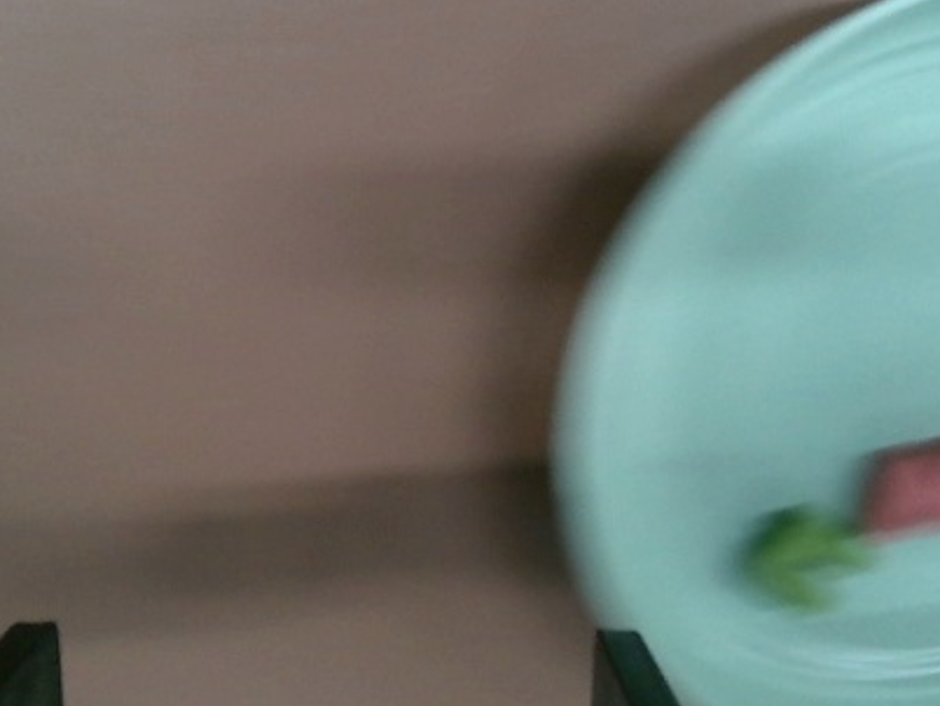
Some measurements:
So in this frame, is the gripper off to the left or the right of the salmon-pink letter at (931, 482)?
left
To come in line with the gripper, should the olive-green letter at (803, 552) be moved right or left in this photo?
left
Gripper should close in on the salmon-pink letter at (931, 482). Down or up in the image?
up
